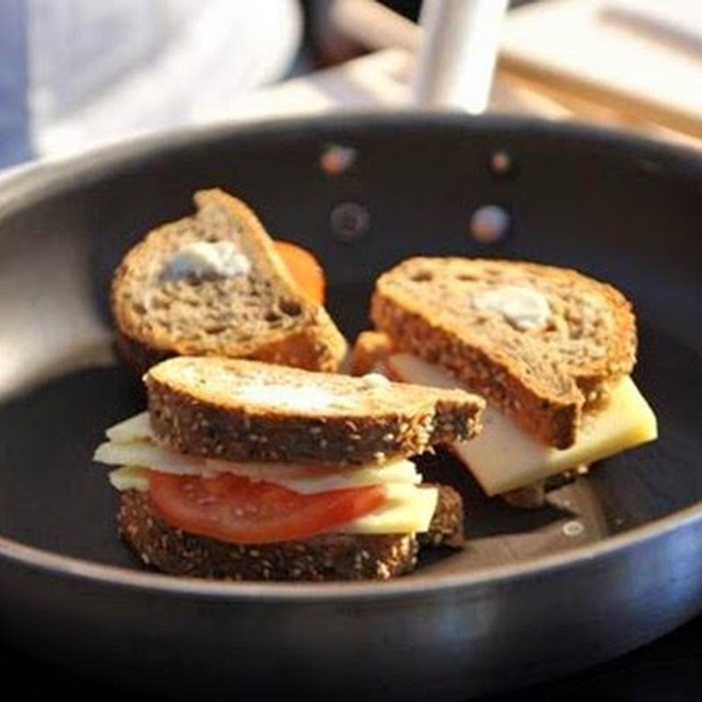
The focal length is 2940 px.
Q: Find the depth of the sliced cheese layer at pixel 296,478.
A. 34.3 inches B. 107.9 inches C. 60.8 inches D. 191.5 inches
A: A
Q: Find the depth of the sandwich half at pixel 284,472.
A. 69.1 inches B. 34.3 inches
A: B
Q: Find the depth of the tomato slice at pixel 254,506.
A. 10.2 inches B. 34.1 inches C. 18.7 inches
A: B
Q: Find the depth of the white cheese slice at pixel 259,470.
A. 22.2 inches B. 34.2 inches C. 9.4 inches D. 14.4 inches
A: B
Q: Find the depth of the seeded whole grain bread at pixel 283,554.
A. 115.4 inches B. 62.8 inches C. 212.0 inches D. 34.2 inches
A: D
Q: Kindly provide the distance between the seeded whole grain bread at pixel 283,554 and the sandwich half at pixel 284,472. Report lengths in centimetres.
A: 2.4 centimetres.
